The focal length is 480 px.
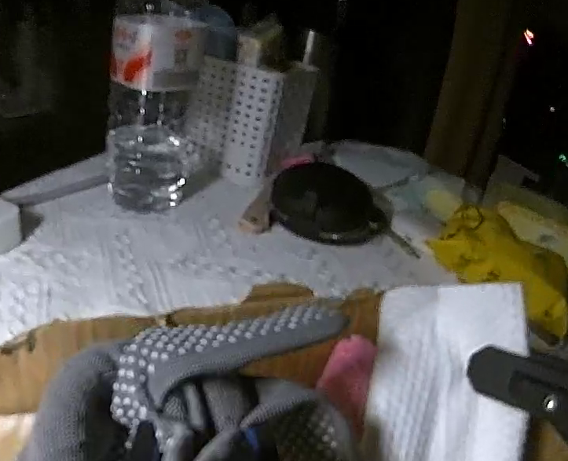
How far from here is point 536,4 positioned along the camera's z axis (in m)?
1.571

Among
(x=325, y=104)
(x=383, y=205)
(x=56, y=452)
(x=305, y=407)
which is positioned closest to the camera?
(x=56, y=452)

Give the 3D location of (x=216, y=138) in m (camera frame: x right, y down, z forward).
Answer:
(-0.063, -0.090, 0.457)

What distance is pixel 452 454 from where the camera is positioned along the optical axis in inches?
6.36

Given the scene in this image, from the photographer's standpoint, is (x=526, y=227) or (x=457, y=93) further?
(x=457, y=93)

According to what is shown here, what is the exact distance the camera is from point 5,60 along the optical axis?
43.1 cm

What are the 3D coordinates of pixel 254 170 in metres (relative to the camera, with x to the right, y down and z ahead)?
(-0.026, -0.057, 0.453)

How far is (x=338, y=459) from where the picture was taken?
0.131 m

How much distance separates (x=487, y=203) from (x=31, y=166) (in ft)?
1.433

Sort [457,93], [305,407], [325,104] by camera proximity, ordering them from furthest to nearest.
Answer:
[457,93] > [325,104] > [305,407]

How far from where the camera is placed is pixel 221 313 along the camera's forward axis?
18.3 centimetres

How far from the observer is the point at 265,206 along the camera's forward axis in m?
0.409

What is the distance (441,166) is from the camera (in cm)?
86.3

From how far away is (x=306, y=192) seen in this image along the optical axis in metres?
0.371

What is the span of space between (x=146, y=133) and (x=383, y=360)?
9.77 inches

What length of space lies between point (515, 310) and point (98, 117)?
0.450 meters

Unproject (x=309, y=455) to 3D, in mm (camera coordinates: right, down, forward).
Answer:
(9, 65, 130)

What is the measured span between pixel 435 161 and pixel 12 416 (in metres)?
0.820

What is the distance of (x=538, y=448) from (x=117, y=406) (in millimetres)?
180

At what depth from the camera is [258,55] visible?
40.4 centimetres

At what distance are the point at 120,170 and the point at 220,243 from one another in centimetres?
9.8

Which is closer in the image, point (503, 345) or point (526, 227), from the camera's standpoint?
point (503, 345)

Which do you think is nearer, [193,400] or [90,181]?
[193,400]
